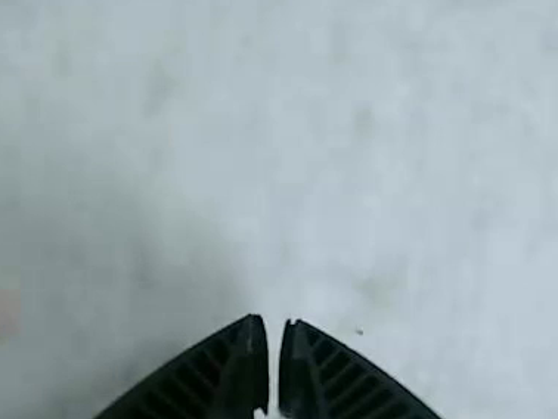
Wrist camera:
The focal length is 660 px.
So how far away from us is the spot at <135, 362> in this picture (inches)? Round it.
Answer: 6 in
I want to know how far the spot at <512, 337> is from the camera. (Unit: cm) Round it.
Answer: 17 cm
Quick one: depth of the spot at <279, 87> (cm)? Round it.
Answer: 16 cm
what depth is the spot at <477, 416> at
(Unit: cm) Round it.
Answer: 17 cm
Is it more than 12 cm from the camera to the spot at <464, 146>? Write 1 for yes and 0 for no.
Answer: 1
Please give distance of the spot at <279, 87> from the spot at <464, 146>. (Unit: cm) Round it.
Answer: 5 cm
